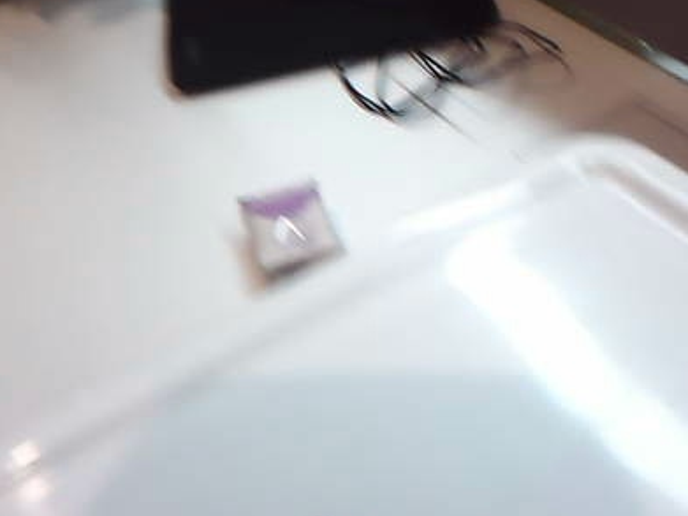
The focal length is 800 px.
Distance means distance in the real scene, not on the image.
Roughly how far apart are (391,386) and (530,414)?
0.252ft

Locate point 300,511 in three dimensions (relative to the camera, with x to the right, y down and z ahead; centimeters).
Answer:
(-2.1, 12.3, 39.3)

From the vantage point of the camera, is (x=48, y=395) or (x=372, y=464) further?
(x=48, y=395)

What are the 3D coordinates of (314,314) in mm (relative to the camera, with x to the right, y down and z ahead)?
(-18, 34, 485)

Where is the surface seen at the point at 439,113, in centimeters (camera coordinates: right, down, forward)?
(7.4, -11.2, 61.6)

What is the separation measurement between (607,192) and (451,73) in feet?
0.637

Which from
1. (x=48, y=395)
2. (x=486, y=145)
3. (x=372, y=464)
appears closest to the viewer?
(x=372, y=464)

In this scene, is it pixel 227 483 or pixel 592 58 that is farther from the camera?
pixel 592 58

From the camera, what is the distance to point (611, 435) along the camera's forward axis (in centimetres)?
39.2

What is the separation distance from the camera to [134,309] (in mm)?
520

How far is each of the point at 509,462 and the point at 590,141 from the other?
26.6 centimetres

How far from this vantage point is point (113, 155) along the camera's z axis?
64.3 centimetres

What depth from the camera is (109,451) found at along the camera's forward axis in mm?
442

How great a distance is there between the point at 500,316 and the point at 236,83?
339 mm

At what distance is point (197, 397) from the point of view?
17.98 inches

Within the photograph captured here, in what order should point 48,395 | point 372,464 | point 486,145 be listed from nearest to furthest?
point 372,464, point 48,395, point 486,145

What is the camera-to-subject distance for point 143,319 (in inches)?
20.10

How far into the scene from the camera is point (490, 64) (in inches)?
25.81

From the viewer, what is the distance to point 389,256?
0.510m

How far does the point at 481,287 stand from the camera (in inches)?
18.86

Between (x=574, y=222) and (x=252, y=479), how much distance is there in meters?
0.254

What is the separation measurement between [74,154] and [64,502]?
31.6 cm
